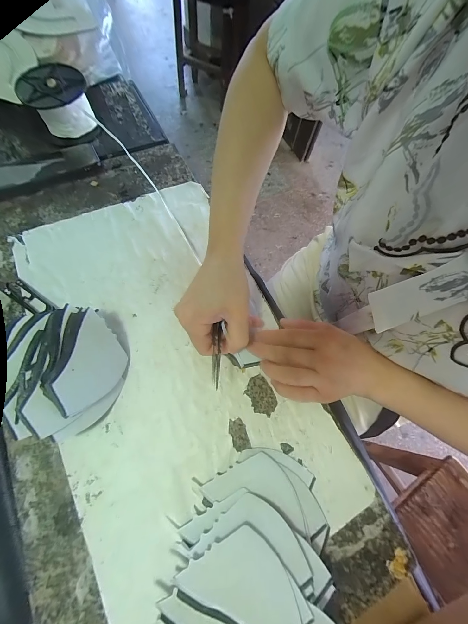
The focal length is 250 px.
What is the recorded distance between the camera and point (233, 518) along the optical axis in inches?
8.37

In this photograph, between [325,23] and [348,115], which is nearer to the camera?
[325,23]

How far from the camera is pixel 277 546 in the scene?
0.663 ft

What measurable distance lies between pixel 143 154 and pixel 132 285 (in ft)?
0.784

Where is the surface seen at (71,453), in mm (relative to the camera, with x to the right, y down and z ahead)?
(-156, 136, 236)

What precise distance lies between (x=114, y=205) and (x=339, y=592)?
1.620ft

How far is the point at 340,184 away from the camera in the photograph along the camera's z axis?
268 mm

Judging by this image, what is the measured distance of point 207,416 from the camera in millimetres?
255

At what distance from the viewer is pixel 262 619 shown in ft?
0.596

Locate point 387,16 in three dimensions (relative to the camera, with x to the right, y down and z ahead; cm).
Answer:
(9.5, -18.2, 15.2)

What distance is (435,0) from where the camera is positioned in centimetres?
13.9

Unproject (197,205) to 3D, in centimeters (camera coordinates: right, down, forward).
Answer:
(-5.3, -15.7, 36.1)

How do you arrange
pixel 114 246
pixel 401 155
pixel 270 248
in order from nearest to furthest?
1. pixel 401 155
2. pixel 114 246
3. pixel 270 248

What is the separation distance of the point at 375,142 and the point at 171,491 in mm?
365

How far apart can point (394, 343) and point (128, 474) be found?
0.958 ft

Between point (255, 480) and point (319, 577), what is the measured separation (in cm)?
8.2

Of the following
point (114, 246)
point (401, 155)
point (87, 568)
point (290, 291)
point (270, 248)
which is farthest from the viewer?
point (270, 248)

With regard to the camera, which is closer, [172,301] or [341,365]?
[341,365]

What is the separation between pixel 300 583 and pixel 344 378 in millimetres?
166

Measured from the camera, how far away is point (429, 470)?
504 millimetres

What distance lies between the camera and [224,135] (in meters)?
0.272

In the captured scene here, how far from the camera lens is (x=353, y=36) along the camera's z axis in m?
0.181

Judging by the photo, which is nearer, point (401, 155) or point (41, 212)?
point (401, 155)
